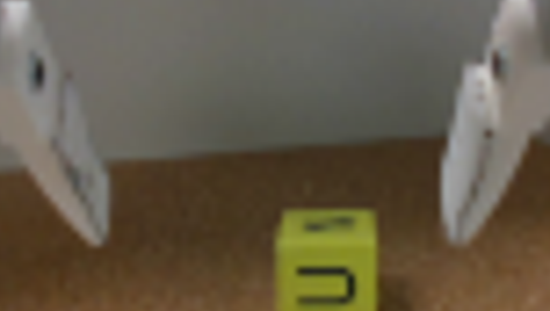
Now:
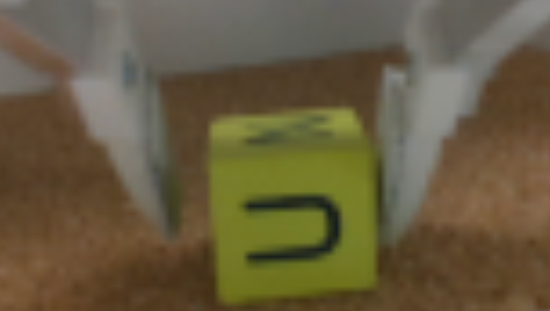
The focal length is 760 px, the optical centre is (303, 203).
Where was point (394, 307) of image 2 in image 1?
out of view
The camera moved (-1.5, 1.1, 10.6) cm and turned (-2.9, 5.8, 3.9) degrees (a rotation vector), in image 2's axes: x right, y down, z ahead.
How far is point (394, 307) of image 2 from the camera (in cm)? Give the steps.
In image 1: out of view, so can't triangulate
Depth by eye ≈ 16.2 cm
